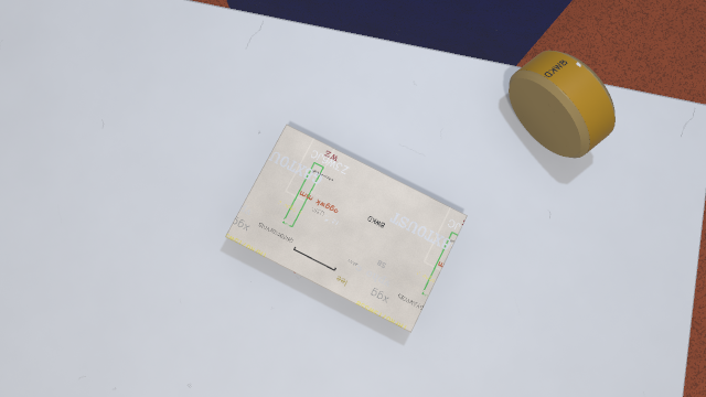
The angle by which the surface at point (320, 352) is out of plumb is 90 deg.
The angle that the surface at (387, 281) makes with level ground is 0 deg.
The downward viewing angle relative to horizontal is 82 deg.
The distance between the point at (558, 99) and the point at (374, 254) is 0.180m.
